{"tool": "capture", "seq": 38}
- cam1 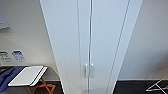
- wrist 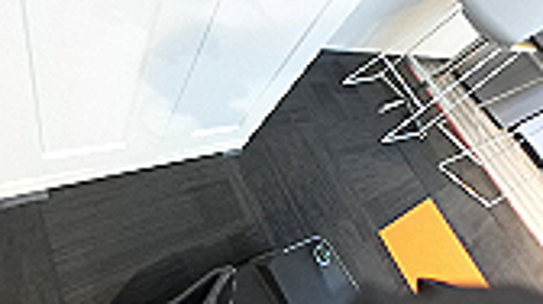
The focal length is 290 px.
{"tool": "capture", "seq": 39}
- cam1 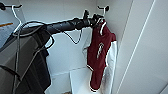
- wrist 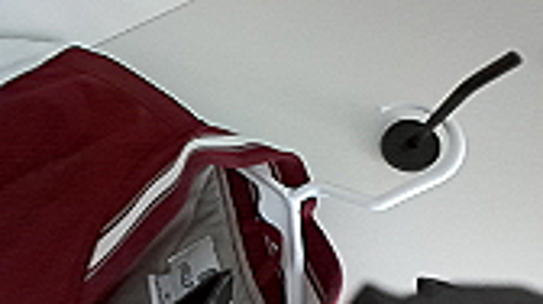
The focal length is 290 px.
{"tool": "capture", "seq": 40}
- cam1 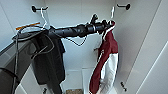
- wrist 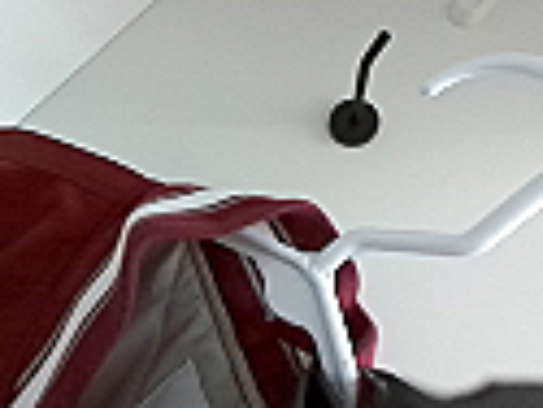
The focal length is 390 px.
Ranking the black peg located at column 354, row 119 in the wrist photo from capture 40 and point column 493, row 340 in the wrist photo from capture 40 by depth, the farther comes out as the black peg located at column 354, row 119 in the wrist photo from capture 40.
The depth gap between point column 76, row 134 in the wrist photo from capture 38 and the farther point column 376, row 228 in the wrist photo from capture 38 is 0.7 meters.
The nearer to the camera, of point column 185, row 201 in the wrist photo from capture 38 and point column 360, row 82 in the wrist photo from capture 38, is point column 185, row 201 in the wrist photo from capture 38.
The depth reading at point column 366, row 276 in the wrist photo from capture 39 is 0.2 meters.
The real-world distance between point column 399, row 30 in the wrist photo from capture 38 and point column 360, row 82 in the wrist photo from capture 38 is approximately 0.6 meters.
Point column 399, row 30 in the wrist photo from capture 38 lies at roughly 2.2 meters from the camera.
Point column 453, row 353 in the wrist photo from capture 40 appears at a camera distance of 0.3 meters.
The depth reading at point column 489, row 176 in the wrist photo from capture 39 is 0.2 meters.
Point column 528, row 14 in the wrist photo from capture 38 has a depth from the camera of 1.2 meters.
